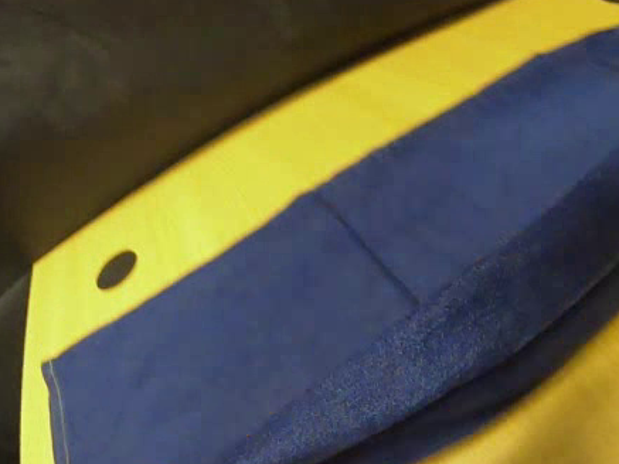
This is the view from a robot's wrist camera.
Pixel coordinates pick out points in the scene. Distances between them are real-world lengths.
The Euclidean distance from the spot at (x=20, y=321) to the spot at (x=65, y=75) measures 15 inches.
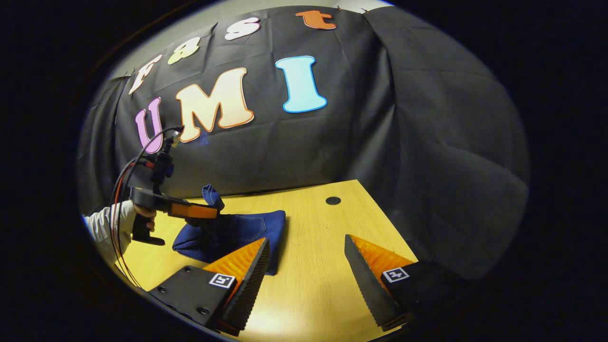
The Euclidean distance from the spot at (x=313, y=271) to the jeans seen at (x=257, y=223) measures 9 inches.
